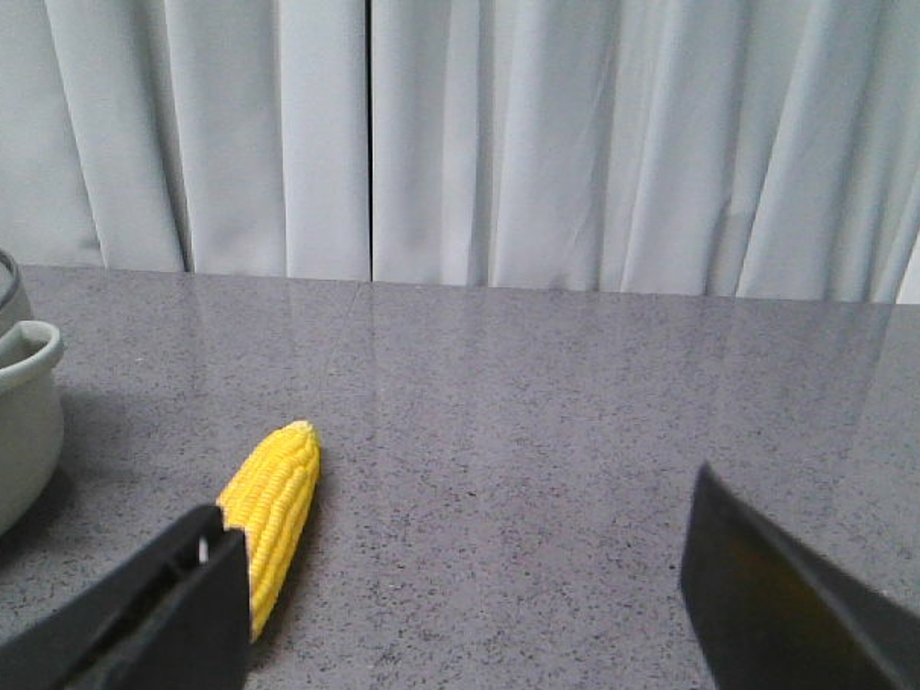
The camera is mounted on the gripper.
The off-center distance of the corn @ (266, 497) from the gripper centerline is 101 millimetres left.
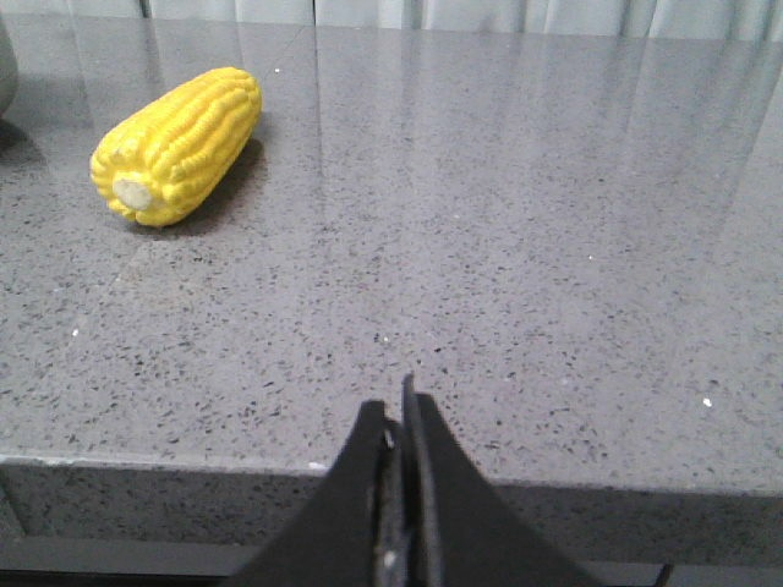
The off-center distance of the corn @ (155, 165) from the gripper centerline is 108 millimetres left.
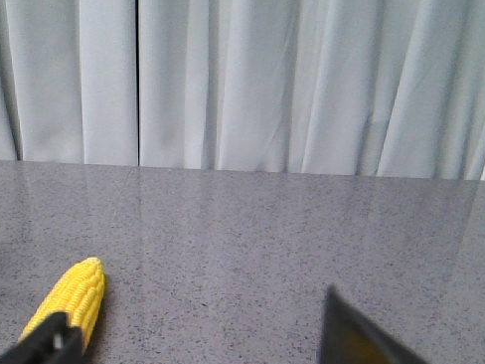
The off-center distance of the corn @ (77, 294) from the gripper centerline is 101 millimetres left.
